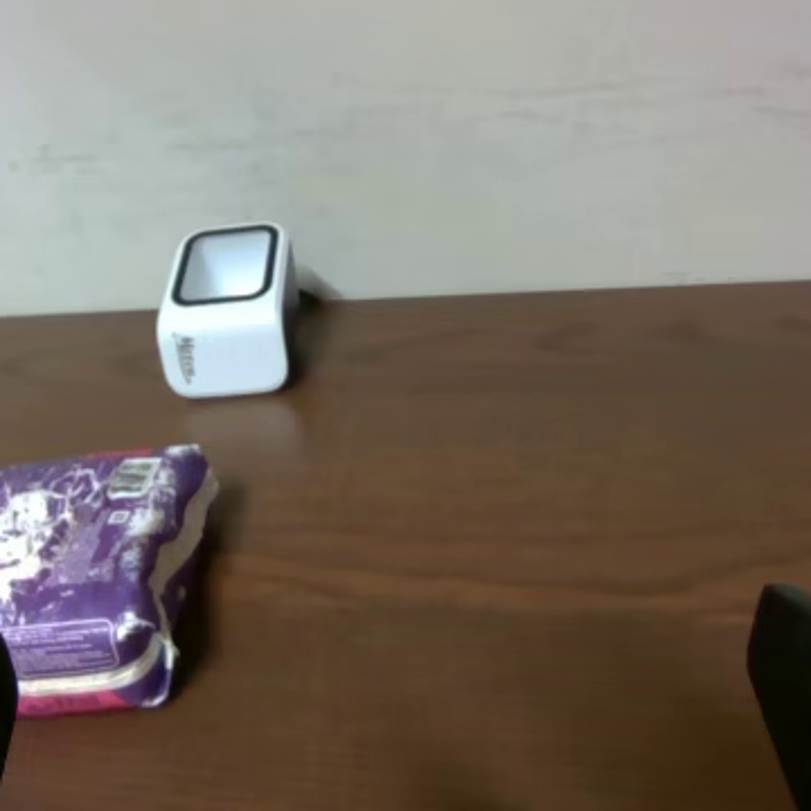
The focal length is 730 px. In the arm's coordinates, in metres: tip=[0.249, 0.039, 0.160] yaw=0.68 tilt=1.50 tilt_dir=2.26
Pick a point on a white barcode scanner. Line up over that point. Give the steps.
White barcode scanner: pixel (228, 309)
Spot straight below the gripper: below the image
Offset right in the image ≈ -0.103 m
Offset up in the image ≈ 0.392 m
Image right, in the arm's axes = (cos(yaw), sin(yaw)) = (cos(0.68), sin(0.68)) = (0.778, 0.629)
Image up, in the arm's axes = (-sin(yaw), cos(yaw)) = (-0.629, 0.778)
Move = offset right × image right + offset up × image up = -0.103 × (0.778, 0.629) + 0.392 × (-0.629, 0.778) = (-0.327, 0.240) m
New position = tip + move = (0.249, 0.039) + (-0.327, 0.240) = (-0.078, 0.279) m
Distance to move = √((-0.327)² + 0.240²) = 0.406 m
Lined up before moving (within 0.02 m)? 0.406 ≥ 0.02, so no
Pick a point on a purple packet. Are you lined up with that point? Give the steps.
Purple packet: pixel (34, 573)
Spot straight below the gripper: below the image
Offset right in the image ≈ -0.144 m
Offset up in the image ≈ 0.153 m
Image right, in the arm's axes = (cos(yaw), sin(yaw)) = (cos(0.68), sin(0.68)) = (0.778, 0.629)
Image up, in the arm's axes = (-sin(yaw), cos(yaw)) = (-0.629, 0.778)
Move = offset right × image right + offset up × image up = -0.144 × (0.778, 0.629) + 0.153 × (-0.629, 0.778) = (-0.208, 0.028) m
New position = tip + move = (0.249, 0.039) + (-0.208, 0.028) = (0.041, 0.067) m
Distance to move = √((-0.208)² + 0.028²) = 0.210 m
Lined up (within 0.02 m)? 0.210 ≥ 0.02, so no
